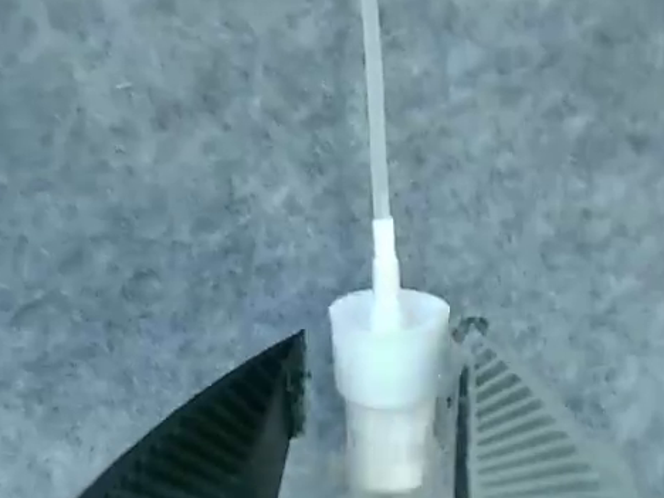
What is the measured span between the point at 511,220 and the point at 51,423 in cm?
11.7

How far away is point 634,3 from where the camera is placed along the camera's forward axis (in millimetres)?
117

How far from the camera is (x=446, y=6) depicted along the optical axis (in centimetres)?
12.2

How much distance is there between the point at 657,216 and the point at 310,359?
75 millimetres

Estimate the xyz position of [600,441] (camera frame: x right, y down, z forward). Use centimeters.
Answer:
(5.6, 4.0, 13.5)

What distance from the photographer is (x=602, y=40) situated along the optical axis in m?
0.119

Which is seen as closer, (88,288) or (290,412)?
(290,412)

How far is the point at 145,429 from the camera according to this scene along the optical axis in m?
0.150

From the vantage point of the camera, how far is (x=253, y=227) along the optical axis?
5.34 inches

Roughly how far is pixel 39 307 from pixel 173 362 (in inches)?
1.34

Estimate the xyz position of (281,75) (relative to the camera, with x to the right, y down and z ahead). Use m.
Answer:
(-0.010, -0.035, 0.128)

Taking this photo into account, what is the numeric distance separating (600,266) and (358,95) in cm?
5.8

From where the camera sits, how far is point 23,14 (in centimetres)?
13.4

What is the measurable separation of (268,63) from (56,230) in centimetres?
6.1

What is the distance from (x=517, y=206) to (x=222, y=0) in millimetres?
71

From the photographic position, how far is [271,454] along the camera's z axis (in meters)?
0.111

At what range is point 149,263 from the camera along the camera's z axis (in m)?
0.141

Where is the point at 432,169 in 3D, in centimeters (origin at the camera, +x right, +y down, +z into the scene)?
(2.0, -1.6, 12.8)

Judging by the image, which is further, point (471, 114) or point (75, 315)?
point (75, 315)

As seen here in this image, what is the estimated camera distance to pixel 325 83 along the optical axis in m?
0.127
